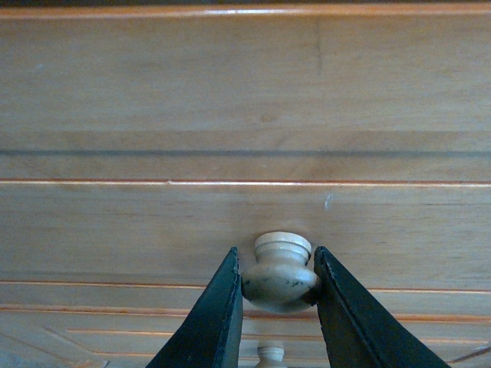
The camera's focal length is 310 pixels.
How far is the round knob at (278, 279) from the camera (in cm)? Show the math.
True size ≈ 2.3 cm
Endpoints: (269, 310), (292, 234)
Size in the image = sqrt((292 - 269)^2 + (310 - 234)^2) = 79 px
Distance from the camera = focal length * true size / size in the image = 310 * 2.3 / 79 = 9.0 cm
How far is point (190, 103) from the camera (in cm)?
5.9
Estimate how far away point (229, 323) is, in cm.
7.2
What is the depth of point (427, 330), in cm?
16.8
